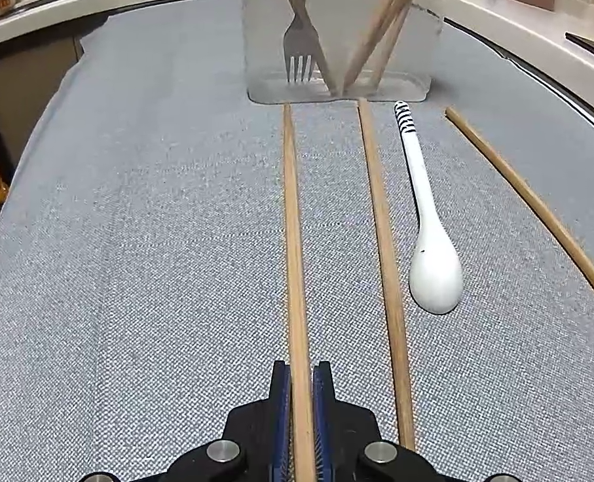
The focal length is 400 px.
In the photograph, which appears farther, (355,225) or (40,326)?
(355,225)

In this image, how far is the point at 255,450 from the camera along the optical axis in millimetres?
77

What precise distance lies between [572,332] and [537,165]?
0.139m

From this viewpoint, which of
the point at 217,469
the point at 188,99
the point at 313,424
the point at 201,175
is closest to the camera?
the point at 217,469

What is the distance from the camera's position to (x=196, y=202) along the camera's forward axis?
0.636 ft

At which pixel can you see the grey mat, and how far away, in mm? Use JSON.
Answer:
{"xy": [145, 253], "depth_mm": 168}

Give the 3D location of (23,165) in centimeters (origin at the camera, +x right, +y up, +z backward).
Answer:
(-19.3, 5.7, -23.4)

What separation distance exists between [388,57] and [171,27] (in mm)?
330

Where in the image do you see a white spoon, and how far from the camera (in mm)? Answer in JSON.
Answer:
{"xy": [429, 253], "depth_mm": 157}

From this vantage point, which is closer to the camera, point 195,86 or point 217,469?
point 217,469

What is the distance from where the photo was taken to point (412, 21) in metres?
0.253

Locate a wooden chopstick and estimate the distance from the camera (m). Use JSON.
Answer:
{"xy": [291, 253], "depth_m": 0.170}

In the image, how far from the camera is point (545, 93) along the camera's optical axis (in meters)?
0.337

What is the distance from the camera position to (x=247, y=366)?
0.131 m

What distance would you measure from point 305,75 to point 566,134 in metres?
0.223

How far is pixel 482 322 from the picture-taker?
0.145 meters

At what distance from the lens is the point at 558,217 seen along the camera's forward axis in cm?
19.7

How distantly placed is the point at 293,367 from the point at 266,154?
13.4 centimetres

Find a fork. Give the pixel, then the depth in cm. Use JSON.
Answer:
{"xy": [300, 42], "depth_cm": 25.3}

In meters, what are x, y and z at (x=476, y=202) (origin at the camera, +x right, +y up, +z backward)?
(0.096, 0.022, -0.201)

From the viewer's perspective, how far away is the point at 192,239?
175mm
